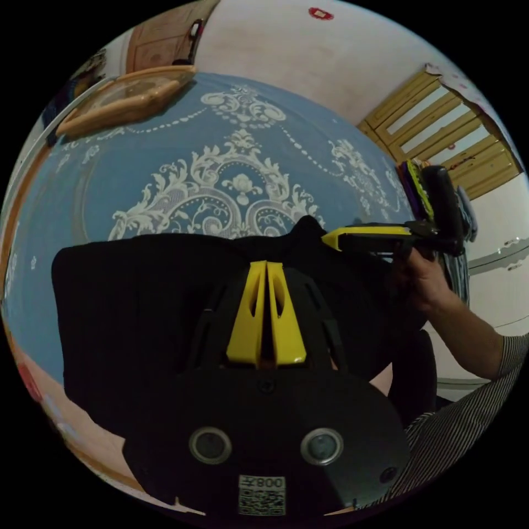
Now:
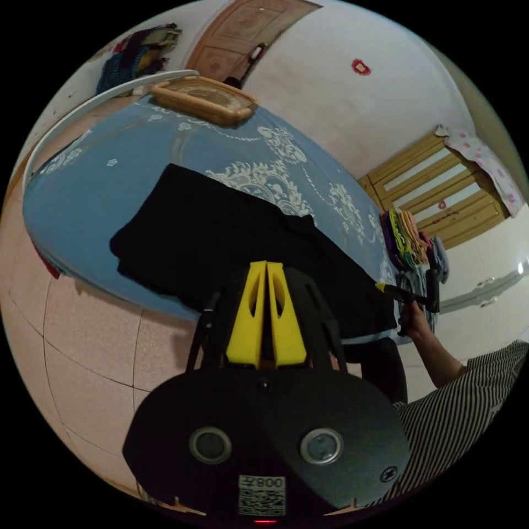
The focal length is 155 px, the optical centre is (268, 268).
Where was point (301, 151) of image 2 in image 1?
[275, 107]
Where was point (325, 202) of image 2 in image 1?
[330, 173]
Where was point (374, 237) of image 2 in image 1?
[399, 202]
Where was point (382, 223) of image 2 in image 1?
[401, 178]
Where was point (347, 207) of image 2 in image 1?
[360, 170]
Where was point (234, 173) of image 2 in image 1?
[158, 191]
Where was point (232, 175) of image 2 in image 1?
[155, 198]
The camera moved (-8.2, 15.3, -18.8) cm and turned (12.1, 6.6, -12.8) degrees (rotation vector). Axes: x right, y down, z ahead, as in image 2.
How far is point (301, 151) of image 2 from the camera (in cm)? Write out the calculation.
In image 1: (275, 107)
Lens distortion: too large to triangulate
Estimated depth ≈ 67.1 cm
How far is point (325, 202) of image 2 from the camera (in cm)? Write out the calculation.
In image 1: (330, 173)
Lens distortion: too large to triangulate
Estimated depth ≈ 62.7 cm
